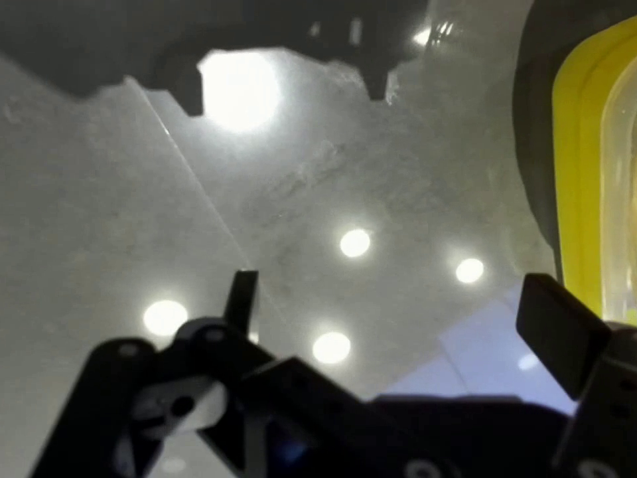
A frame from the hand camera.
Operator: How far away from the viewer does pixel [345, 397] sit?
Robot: The depth is 3.4 inches.
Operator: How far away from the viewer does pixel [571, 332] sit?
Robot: The depth is 5.3 inches.
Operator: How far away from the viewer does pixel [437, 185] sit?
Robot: The depth is 12.0 inches.
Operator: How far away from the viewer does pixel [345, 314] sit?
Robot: The depth is 13.5 inches.
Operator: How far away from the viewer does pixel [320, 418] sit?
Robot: The depth is 3.2 inches.
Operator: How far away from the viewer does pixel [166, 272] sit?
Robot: The depth is 11.6 inches.
